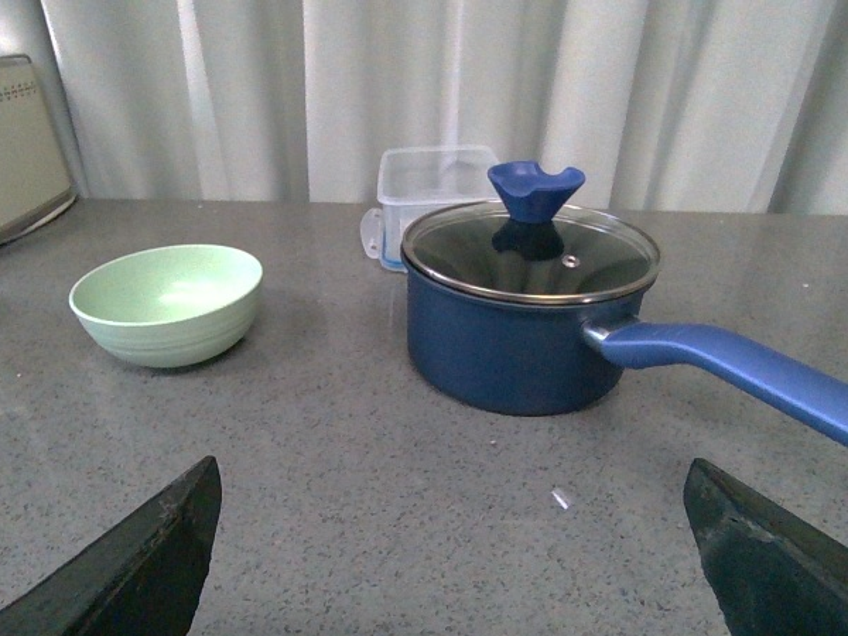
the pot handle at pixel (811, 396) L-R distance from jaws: right 16.1 centimeters
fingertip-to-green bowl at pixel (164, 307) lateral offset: left 20.5 centimeters
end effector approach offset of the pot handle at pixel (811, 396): 11.1 centimeters
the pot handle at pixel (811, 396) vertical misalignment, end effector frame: down 6.2 centimeters
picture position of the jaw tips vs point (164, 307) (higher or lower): lower
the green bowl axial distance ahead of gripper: 35.0 centimeters
